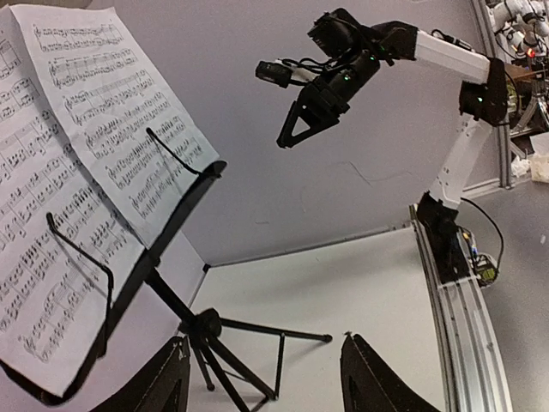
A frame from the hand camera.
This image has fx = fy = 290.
To put the sheet-music page at (107,93) dead centre, is aiming the camera a bit more to the left the correct fix?
=> Yes
To find the sheet-music page at (107,93) in a copy of this photo rotated 180 degrees, should you look on the left or right?
=> Right
